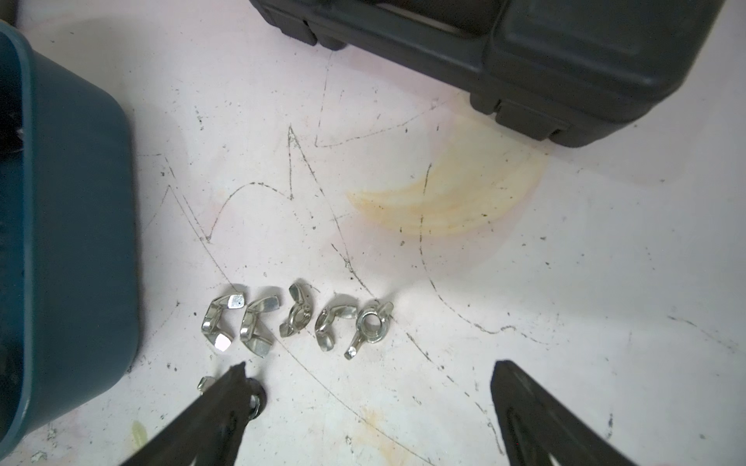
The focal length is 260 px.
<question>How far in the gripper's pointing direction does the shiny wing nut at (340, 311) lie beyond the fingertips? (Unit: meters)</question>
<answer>about 0.063 meters</answer>
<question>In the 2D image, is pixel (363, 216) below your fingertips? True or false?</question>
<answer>false</answer>
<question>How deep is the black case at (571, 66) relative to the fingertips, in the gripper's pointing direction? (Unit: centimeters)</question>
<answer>about 5.5 centimeters</answer>
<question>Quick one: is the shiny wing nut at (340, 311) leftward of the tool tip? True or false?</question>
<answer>true</answer>
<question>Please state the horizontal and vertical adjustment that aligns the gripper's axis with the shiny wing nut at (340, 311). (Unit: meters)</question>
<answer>0.019 meters to the left; 0.030 meters down</answer>
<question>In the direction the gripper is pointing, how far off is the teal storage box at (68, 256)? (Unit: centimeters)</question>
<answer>about 6.7 centimeters</answer>
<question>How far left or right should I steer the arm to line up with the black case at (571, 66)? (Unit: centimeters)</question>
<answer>7.7 centimeters to the right</answer>
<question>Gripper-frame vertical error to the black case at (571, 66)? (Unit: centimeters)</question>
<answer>9.5 centimeters up</answer>
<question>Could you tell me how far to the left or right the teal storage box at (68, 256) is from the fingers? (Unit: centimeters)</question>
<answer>17.9 centimeters to the left</answer>
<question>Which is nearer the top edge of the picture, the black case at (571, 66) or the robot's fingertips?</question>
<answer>the black case at (571, 66)</answer>
